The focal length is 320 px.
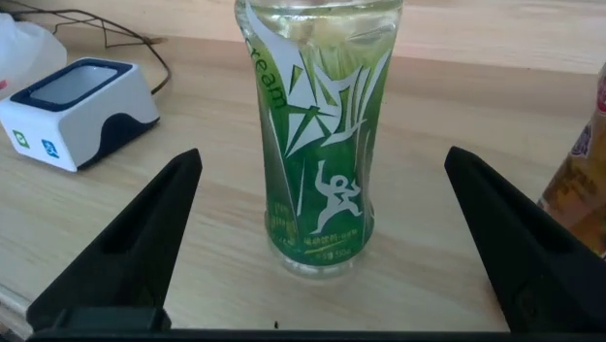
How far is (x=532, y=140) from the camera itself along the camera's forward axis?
1.023 feet

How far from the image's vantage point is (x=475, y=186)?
9.9 cm

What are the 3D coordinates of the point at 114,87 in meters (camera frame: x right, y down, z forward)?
(-0.190, -0.084, 0.317)

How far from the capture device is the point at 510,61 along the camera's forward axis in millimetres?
445

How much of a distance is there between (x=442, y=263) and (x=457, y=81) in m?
0.30

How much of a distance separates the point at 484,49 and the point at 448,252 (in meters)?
0.36

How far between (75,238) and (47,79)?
197mm

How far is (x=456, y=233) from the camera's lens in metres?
0.23

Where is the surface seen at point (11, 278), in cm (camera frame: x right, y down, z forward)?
(-20.7, 7.6, 22.2)

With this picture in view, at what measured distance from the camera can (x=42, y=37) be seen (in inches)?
18.36

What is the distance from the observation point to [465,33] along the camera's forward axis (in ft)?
1.47

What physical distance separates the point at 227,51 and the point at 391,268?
50.6cm

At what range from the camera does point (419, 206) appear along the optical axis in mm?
253

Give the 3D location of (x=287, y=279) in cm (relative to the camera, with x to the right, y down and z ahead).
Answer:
(-1.0, 7.2, 20.9)

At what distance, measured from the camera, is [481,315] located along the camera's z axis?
7.26 inches

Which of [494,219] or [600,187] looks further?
[600,187]

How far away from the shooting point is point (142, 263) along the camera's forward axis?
0.07 m

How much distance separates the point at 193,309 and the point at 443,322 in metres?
0.15

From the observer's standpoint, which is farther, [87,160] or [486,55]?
[486,55]

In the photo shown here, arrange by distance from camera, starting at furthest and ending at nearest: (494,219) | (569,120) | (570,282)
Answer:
(569,120) > (494,219) > (570,282)

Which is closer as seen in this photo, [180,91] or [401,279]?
[401,279]

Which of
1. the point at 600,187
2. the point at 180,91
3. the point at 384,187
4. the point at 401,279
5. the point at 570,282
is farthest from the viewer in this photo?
the point at 180,91

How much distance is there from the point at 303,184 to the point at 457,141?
233 mm
